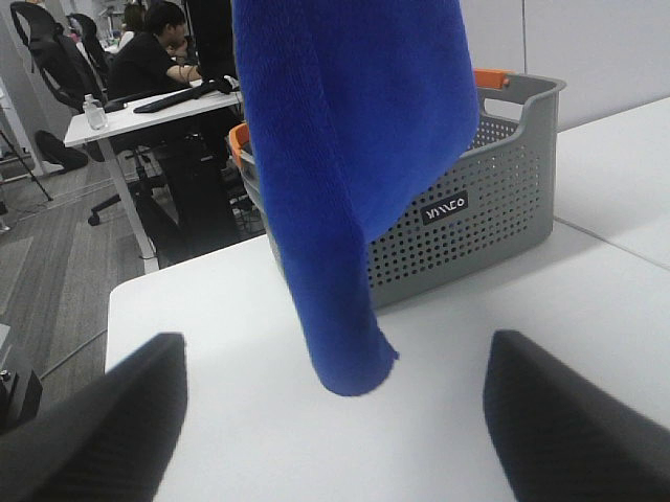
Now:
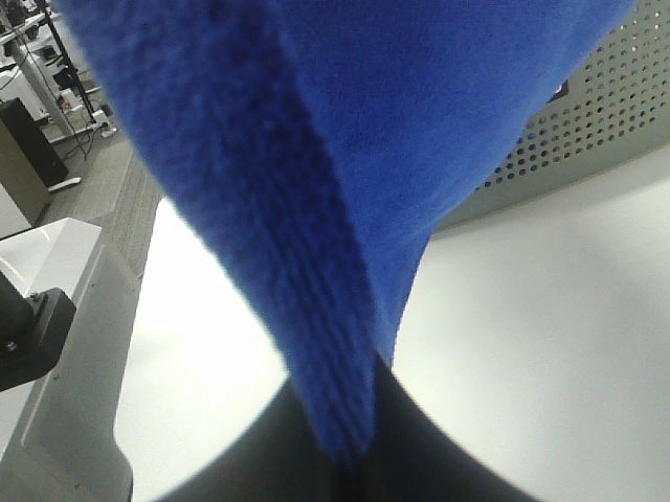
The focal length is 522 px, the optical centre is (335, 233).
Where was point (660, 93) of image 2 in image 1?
[528, 210]
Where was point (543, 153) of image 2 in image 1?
[452, 249]
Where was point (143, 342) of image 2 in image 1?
hidden
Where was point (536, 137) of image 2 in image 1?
[447, 237]
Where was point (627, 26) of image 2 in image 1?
[504, 163]
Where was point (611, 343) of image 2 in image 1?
hidden
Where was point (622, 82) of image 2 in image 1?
[503, 200]
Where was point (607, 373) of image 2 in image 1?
hidden
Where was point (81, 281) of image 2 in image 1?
out of view
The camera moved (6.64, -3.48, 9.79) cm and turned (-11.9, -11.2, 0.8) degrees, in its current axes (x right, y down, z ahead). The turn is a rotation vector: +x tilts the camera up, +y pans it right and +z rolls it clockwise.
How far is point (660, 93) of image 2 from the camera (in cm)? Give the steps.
In image 1: (528, 210)
Lens distortion: small
Corrected for the turn = (528, 210) rotated by (11.9, 11.2, -0.8) degrees = (663, 86)
Shift in y = 86 − 93 = -7 px, too small to triangulate
Estimated depth ≈ 42.5 cm
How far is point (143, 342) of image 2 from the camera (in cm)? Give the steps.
In image 1: hidden, so can't triangulate
Estimated depth ≈ 44.6 cm
